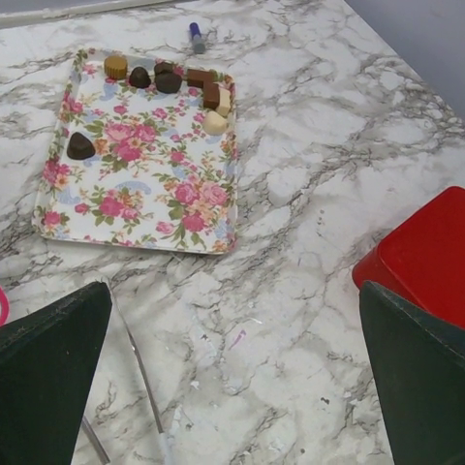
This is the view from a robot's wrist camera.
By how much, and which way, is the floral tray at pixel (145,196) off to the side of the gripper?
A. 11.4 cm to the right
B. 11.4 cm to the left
B. 11.4 cm to the left
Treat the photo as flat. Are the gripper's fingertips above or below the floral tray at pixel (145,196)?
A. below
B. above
A. below
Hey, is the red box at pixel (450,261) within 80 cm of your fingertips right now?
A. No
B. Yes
B. Yes
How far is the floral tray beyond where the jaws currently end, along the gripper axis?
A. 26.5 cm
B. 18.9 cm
A. 26.5 cm
